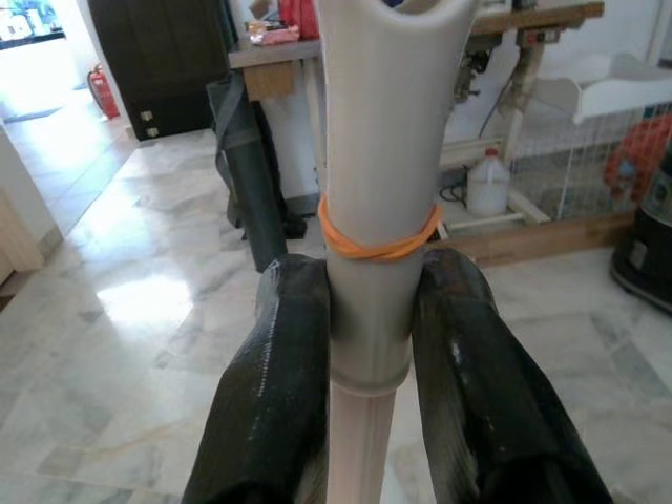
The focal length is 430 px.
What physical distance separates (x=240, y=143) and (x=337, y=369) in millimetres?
1166

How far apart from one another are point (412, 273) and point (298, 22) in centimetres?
112.9

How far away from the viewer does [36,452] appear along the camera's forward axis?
0.941 meters

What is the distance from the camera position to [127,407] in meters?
1.011

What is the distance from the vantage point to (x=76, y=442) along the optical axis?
0.950 m

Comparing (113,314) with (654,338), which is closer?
(654,338)

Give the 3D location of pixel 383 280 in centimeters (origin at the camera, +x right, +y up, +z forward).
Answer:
(0.9, -0.6, 8.2)

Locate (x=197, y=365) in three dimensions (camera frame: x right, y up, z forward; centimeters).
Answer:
(-36.2, -29.8, 109.9)

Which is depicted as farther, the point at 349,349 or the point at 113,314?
the point at 113,314

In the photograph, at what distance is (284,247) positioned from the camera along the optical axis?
139.7 cm

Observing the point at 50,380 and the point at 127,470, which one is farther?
the point at 50,380

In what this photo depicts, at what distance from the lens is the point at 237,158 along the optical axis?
1208 millimetres

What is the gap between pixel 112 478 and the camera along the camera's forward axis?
2.860 feet

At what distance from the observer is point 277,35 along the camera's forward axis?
3.455ft

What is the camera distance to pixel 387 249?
7.7 centimetres

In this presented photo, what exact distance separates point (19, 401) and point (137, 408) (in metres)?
0.330

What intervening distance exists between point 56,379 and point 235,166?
2.423ft
